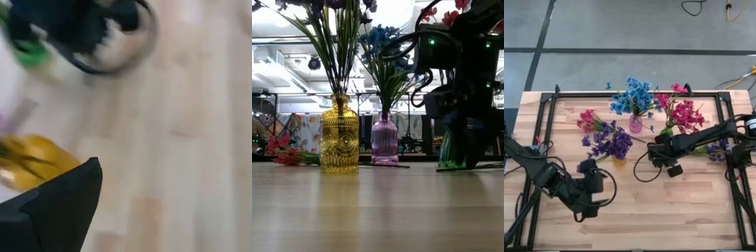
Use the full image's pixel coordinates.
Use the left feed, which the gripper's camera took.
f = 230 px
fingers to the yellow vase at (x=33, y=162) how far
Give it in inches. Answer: 7.3 inches.
